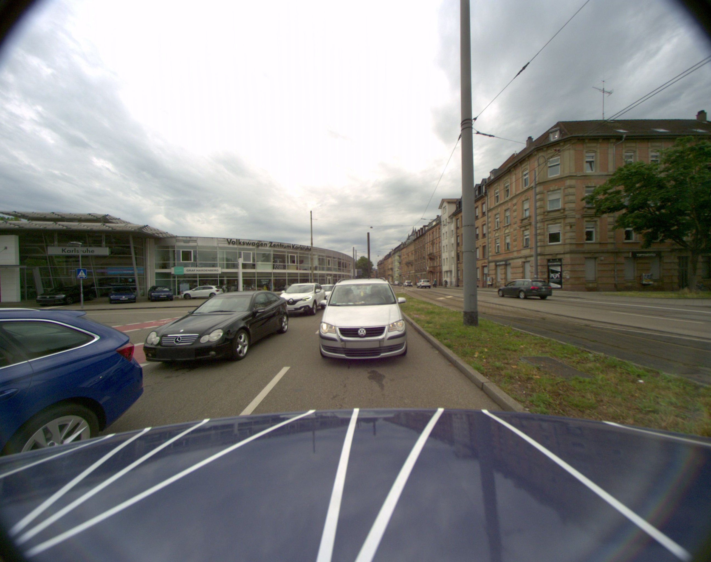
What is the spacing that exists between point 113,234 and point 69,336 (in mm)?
32454

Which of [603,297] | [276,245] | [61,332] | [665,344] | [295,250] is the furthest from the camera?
[295,250]

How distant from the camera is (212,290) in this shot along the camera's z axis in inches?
1075

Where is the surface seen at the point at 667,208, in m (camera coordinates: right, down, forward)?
(20.36, -4.94, 16.39)

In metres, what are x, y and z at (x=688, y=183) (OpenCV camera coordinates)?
(19.97, -6.04, 15.04)

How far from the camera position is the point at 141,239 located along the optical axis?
28.2 meters

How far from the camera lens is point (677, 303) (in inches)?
565

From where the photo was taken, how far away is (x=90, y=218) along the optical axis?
30597mm

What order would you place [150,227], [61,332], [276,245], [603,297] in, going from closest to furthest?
[61,332] < [603,297] < [150,227] < [276,245]

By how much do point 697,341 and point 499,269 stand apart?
31.4 meters

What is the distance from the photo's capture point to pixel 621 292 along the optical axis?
21.1m

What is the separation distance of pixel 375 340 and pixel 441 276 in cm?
5642

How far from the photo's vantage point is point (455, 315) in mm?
10269

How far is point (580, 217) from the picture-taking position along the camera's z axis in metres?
25.1

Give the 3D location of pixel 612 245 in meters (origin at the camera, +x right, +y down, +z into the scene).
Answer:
(25.69, -3.86, 25.09)

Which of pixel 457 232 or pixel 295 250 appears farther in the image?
pixel 457 232

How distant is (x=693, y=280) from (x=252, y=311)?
3571 centimetres

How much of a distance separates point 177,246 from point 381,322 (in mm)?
33793

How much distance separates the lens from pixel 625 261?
2539cm

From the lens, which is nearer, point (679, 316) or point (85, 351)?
point (85, 351)

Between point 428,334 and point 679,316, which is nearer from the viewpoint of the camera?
point 428,334

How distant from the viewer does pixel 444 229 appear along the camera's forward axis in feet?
178

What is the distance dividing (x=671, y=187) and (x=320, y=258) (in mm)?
41425
